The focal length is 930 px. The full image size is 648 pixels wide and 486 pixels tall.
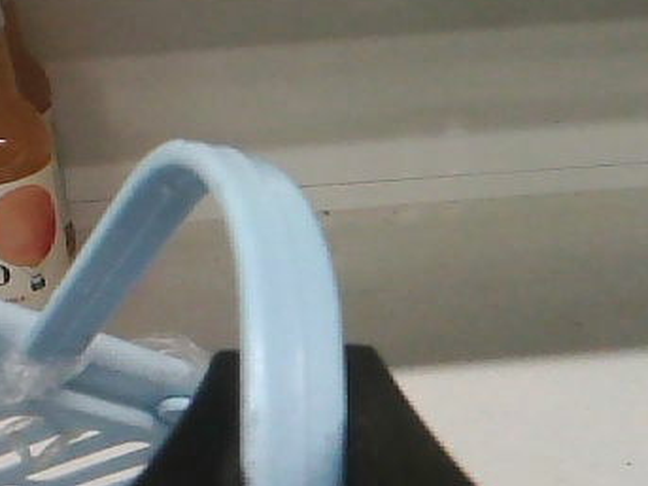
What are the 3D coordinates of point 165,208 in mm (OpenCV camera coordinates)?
(-22, -5, 129)

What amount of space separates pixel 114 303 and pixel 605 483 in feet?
1.090

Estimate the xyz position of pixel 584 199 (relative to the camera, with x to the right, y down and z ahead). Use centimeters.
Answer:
(18.9, -3.2, 67.8)

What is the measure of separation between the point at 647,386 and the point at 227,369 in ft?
1.397

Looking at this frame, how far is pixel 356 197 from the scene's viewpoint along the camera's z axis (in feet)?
2.208

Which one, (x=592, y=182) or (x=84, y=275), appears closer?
(x=84, y=275)

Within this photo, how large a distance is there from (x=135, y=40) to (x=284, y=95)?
107 millimetres

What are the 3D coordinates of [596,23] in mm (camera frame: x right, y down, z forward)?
(185, -149, 629)

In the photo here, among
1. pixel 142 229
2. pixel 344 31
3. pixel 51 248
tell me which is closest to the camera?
pixel 142 229

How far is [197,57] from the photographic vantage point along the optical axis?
617 mm

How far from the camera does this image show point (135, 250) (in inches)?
5.44

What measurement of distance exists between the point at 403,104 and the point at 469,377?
0.735ft

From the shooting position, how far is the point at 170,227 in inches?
5.36

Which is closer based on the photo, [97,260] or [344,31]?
[97,260]

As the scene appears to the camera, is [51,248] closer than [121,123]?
Yes

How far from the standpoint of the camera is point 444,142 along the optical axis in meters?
0.659

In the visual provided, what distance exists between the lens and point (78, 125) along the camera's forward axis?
63.1 centimetres

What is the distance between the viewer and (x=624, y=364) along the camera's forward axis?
0.506 metres

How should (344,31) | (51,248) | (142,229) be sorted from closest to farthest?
(142,229) → (51,248) → (344,31)

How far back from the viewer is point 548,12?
62.3cm

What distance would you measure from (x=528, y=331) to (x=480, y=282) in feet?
0.195

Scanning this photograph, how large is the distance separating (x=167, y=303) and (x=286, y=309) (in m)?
0.453

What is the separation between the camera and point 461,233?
0.642 meters
